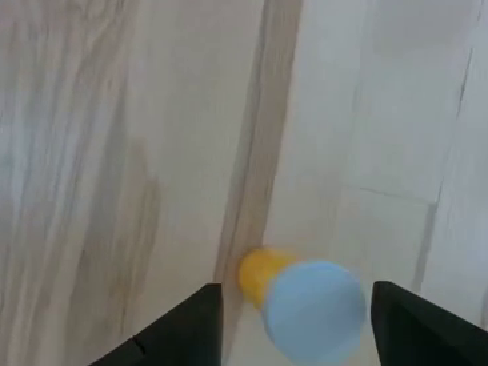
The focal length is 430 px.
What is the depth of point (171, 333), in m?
0.08
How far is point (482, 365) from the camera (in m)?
0.06
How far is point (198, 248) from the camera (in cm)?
16.3
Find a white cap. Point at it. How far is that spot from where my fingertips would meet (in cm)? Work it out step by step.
Where the fingertips would meet: pixel (297, 303), depth: about 11.0 cm
White cap: pixel (314, 310), depth: about 10.5 cm
Forward = object depth - fingertip depth = 10.5 - 11.0 = -0.5 cm
Right of the fingertips: about 0.4 cm
Down from the fingertips: about 0.1 cm
Total distance = sqrt(forward^2 + right^2 + down^2) = sqrt((-0.5)^2 + 0.4^2 + 0.1^2) = 0.6 cm
